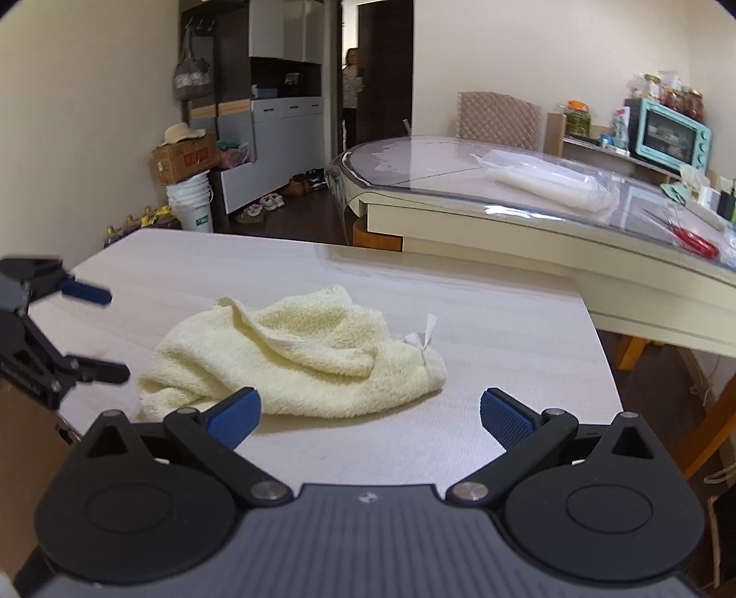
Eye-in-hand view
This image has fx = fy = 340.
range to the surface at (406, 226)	16.3 inches
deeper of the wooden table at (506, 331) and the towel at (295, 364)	The wooden table
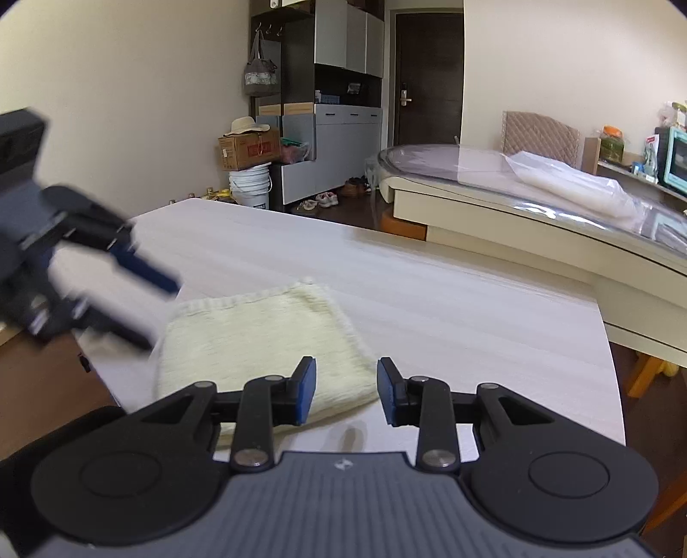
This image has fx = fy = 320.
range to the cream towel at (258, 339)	9.3 inches
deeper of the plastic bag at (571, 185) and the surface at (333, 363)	The plastic bag at (571, 185)
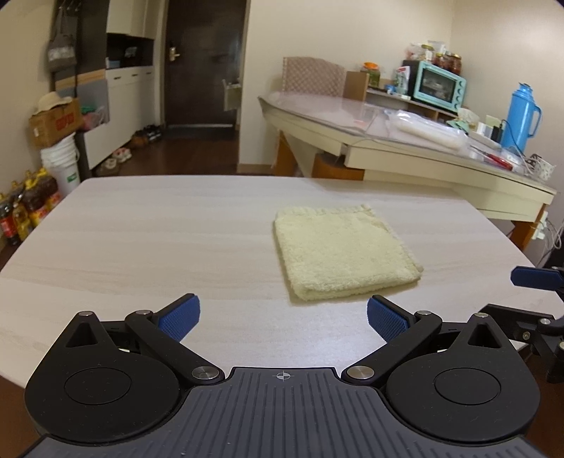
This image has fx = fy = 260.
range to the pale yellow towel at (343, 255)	10.9 inches
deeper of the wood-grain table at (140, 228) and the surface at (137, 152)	The surface at (137, 152)
